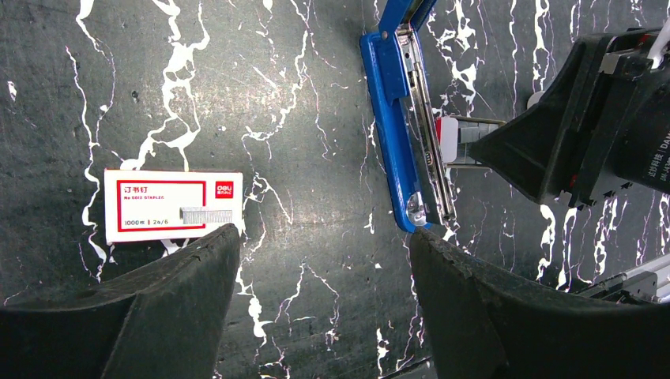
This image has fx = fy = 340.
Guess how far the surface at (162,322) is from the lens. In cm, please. 8.1 centimeters
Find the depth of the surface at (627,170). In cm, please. 18.4 centimeters
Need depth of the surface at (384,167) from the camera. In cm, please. 25.7 centimeters
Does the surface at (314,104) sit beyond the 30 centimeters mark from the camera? Nope
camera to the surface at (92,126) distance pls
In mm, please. 175 millimeters
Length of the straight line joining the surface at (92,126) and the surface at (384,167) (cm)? 18.5 centimeters
